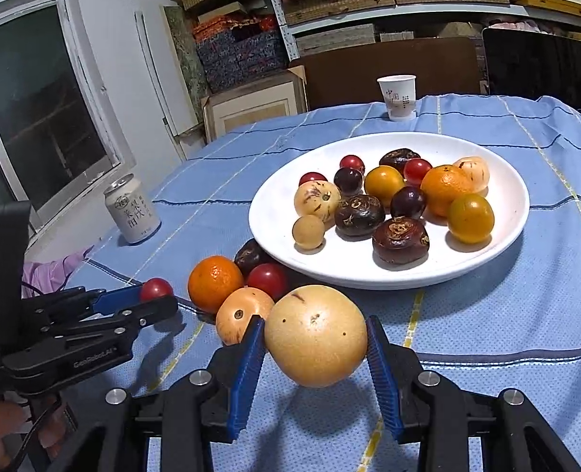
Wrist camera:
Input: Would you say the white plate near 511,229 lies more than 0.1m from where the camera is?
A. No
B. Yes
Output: B
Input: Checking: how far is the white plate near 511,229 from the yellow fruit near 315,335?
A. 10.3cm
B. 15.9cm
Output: B
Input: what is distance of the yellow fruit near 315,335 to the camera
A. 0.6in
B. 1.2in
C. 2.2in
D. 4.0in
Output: D
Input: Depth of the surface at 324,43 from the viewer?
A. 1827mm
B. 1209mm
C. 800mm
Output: B
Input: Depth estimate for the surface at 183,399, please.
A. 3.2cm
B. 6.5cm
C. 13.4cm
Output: B
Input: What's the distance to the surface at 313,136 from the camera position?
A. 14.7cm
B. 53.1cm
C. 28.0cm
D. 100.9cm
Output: B
